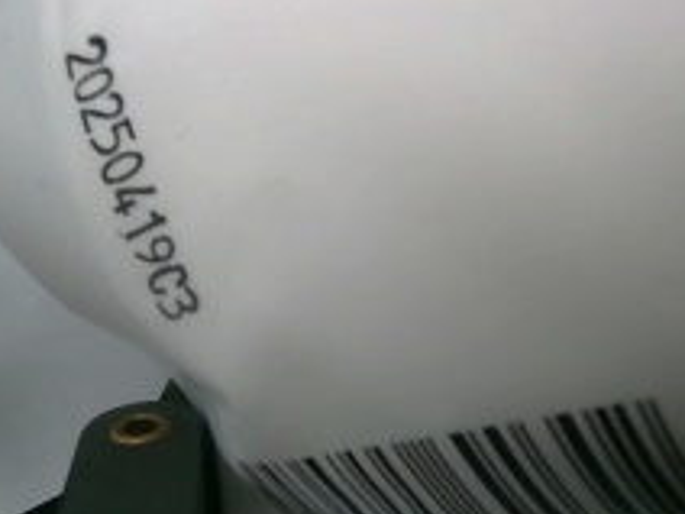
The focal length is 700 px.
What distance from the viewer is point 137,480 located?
0.231 ft

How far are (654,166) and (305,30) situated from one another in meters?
0.026

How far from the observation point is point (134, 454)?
0.245ft

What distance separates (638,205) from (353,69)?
2.2cm

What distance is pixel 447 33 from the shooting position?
0.048 m

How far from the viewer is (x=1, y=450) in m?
0.212

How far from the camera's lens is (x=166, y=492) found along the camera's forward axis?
0.069 metres

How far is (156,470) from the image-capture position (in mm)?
72

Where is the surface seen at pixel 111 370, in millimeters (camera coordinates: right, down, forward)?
(-71, 35, 217)

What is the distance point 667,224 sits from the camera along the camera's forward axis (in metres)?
0.045

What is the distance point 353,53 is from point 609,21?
1.7 centimetres

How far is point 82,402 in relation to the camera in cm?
21.2

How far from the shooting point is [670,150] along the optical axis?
4.4 cm

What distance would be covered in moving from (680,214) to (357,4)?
0.026 metres

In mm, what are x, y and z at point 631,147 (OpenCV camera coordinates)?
(19, -7, 45)

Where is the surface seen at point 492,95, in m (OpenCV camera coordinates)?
(0.010, -0.011, 0.047)
